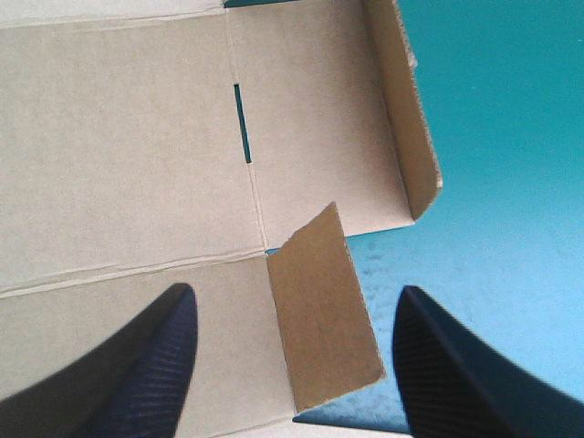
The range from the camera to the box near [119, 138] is 11.6 inches.
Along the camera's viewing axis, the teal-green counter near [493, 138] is 13.5 inches out.
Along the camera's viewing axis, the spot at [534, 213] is 13.1 inches out.
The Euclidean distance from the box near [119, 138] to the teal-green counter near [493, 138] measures 10.6 inches.
